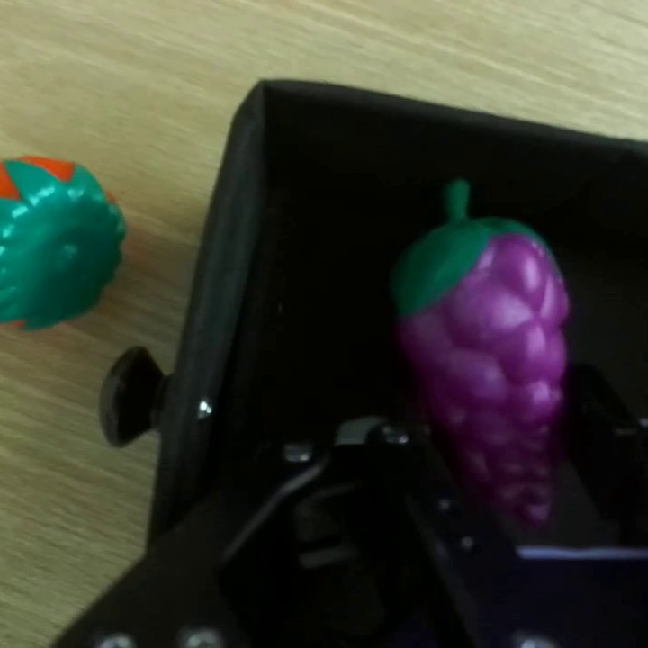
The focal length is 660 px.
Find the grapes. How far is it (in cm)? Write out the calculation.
Location: (490, 334)
Edge pixels: (403, 351), (566, 356)
Apparent span = sqrt((566 - 403)**2 + (356 - 351)**2) = 163 px
Physical span ~ 3.8 cm
Distance = focal length * physical span / apparent span = 660 * 3.8 / 163 = 15.4 cm
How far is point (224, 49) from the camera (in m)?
0.202
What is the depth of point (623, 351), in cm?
19.8
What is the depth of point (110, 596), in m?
0.085
